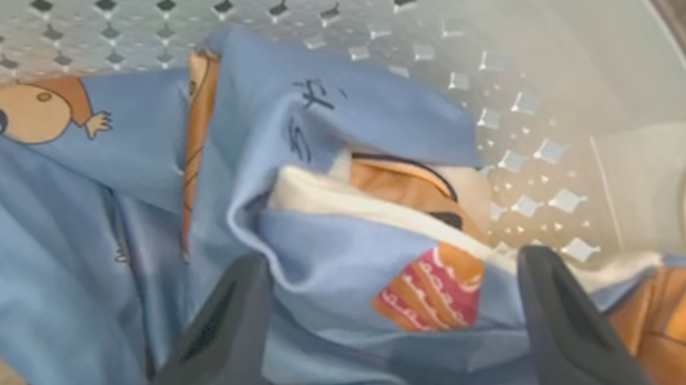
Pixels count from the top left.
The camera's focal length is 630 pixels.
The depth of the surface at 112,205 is 6 inches.
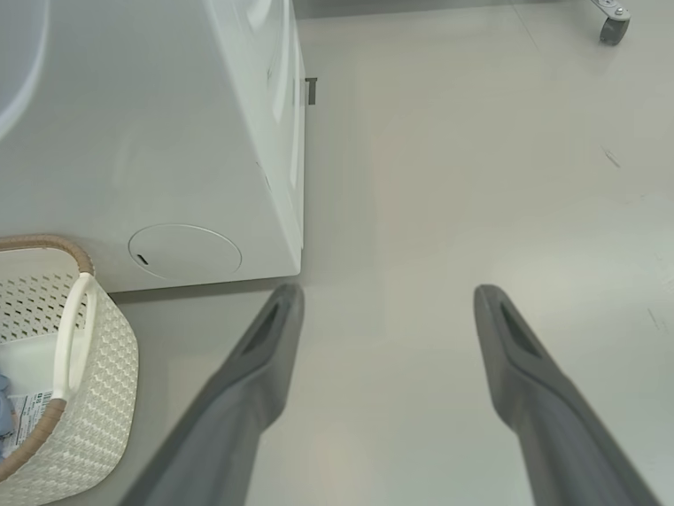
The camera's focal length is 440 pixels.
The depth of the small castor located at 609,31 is 31 inches.
